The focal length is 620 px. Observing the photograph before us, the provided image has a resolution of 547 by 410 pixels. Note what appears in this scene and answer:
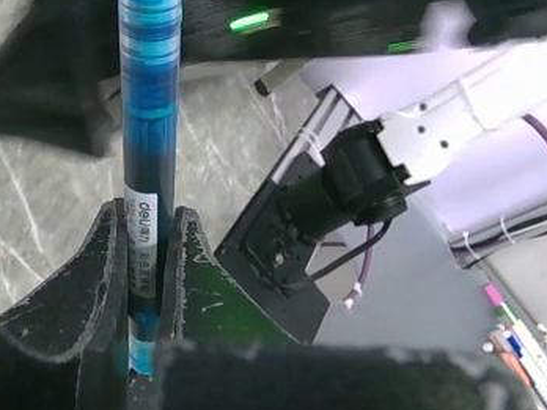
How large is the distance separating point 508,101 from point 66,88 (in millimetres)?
358

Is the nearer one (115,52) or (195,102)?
(115,52)

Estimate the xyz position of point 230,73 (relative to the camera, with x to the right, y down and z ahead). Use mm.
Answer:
(-51, -154, 710)

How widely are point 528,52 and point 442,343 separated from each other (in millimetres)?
415

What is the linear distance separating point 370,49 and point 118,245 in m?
0.155

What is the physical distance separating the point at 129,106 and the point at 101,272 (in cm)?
2.8

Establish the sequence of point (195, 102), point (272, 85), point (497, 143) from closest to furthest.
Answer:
point (195, 102)
point (272, 85)
point (497, 143)

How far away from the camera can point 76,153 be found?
257 millimetres

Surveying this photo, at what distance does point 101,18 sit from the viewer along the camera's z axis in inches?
8.46

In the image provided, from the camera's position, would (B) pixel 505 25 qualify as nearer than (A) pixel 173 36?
No

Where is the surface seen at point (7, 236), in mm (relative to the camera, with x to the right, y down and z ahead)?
(-183, 22, 406)

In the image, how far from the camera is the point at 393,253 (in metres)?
0.794

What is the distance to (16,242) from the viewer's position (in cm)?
41.0

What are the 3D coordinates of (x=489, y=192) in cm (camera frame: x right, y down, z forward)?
(29.4, -2.0, 90.1)

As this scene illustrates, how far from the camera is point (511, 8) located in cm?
22.5

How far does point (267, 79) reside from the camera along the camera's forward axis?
0.745m

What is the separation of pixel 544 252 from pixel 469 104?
0.613 metres

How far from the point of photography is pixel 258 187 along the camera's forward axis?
0.652 m

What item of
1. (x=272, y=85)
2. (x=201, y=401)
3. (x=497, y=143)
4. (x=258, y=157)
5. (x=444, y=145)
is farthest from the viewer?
(x=497, y=143)

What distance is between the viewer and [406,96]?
0.869 m

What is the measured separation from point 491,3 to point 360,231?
0.528m

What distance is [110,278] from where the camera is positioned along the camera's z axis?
9.5 cm

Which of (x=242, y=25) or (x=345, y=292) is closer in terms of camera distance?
(x=242, y=25)
